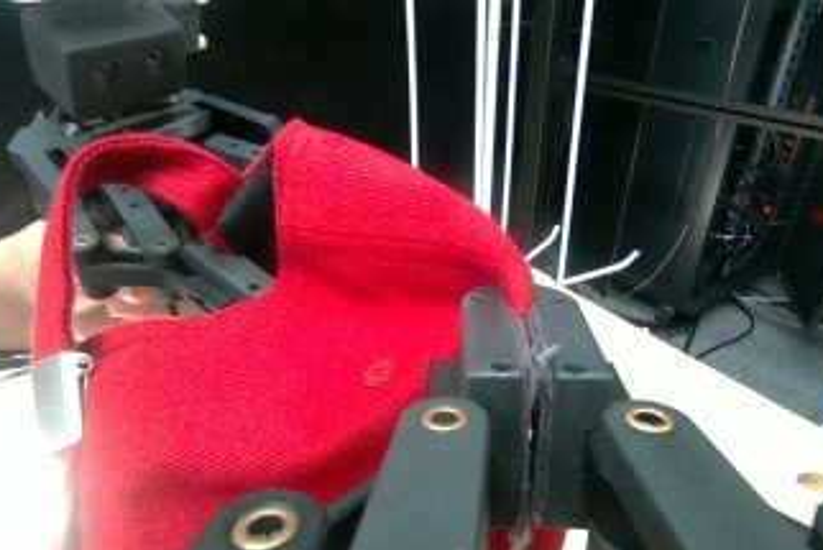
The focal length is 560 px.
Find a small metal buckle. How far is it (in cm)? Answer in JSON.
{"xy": [57, 385], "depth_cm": 10.8}
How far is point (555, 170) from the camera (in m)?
1.73
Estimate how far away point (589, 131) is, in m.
1.64
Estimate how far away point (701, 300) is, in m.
1.92
